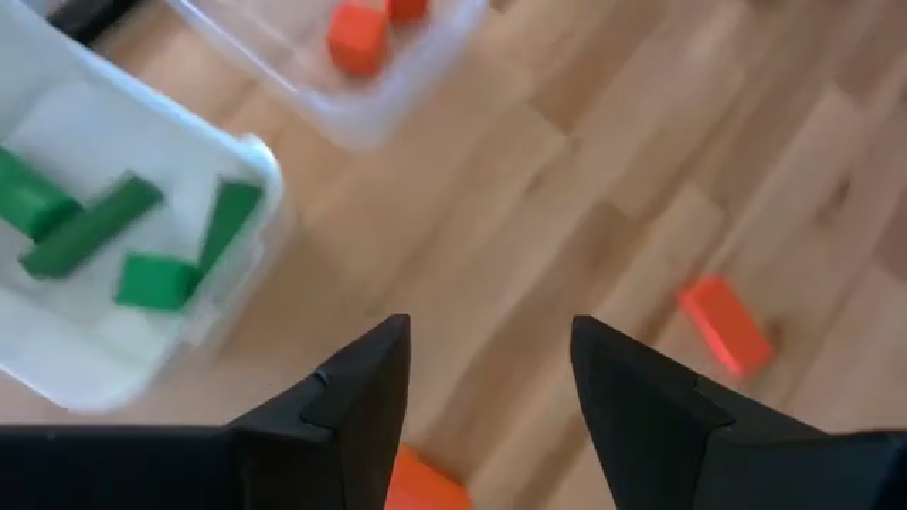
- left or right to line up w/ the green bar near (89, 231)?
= left
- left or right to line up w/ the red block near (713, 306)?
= right
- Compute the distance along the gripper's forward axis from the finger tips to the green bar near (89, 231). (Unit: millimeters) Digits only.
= 149
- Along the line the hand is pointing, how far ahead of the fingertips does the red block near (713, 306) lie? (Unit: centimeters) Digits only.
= 17.2
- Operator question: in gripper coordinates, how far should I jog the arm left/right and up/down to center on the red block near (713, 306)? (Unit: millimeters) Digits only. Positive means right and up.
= (156, -75)
